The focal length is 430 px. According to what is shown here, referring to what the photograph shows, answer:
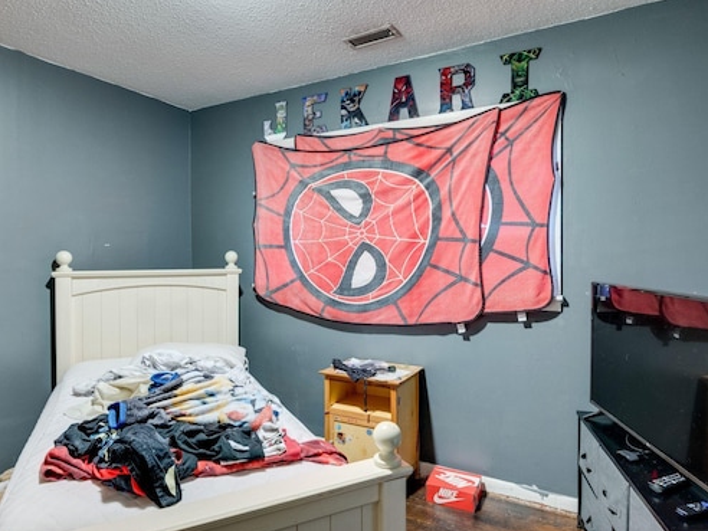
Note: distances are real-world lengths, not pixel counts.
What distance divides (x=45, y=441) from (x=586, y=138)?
8.68 ft

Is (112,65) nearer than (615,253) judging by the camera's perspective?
No

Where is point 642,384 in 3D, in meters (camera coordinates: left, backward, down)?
(-1.04, -1.61, 0.43)

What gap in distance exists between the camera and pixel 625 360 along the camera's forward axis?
5.68 feet

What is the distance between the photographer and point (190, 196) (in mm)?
3390

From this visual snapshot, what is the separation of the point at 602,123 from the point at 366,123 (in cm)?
127

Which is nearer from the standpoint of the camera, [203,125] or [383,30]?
[383,30]

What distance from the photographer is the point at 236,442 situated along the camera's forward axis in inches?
55.8

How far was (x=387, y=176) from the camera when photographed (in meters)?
2.55

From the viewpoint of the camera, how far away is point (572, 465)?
2181mm

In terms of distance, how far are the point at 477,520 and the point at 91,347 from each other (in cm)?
231

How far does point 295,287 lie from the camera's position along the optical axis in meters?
2.87

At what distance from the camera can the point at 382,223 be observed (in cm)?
257

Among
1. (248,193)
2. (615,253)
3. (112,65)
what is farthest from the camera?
(248,193)

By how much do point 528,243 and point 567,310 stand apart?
15.0 inches

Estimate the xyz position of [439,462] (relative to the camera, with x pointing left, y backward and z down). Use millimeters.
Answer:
(-483, -2501, 1118)

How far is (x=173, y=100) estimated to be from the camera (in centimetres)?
315

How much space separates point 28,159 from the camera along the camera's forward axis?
7.89ft

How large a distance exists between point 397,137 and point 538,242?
3.18 ft

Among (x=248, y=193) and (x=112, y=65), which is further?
(x=248, y=193)

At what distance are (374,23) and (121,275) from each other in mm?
2080

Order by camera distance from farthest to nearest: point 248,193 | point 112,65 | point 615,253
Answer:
point 248,193 → point 112,65 → point 615,253

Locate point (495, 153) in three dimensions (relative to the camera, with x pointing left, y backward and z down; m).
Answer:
(-0.74, -2.27, -0.59)
